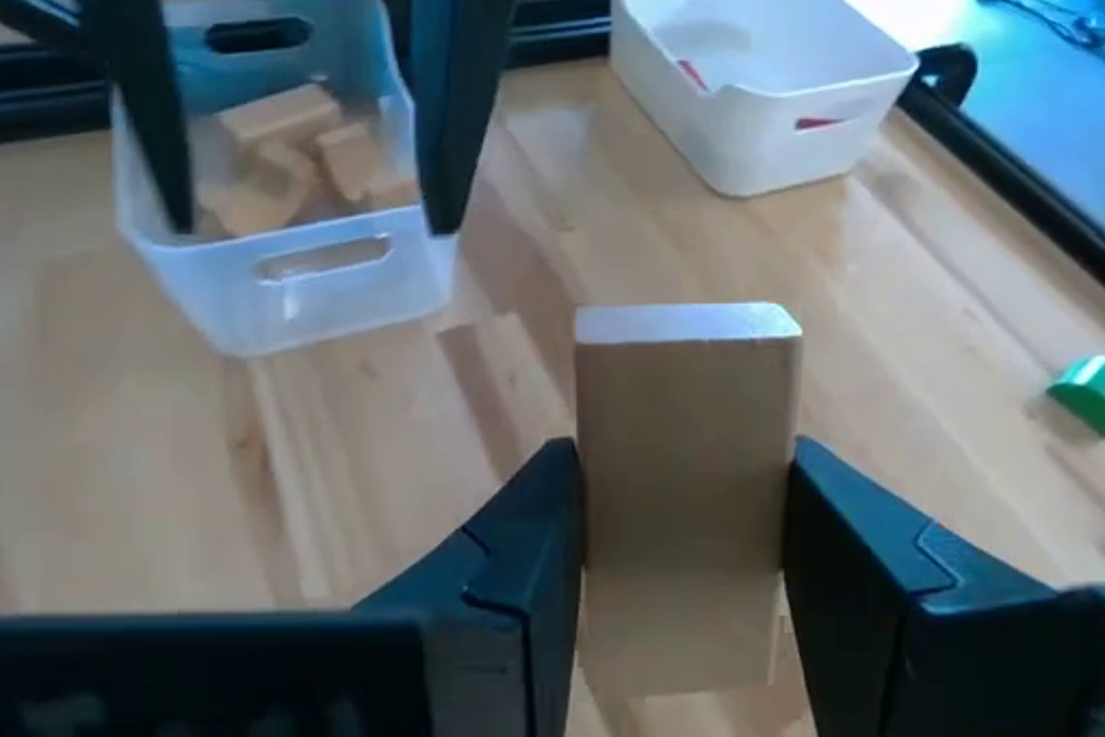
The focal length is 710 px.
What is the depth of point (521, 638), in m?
0.063
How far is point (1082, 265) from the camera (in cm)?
46.4
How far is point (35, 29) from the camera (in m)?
0.374
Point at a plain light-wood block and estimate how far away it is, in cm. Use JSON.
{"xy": [293, 115], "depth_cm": 40.4}
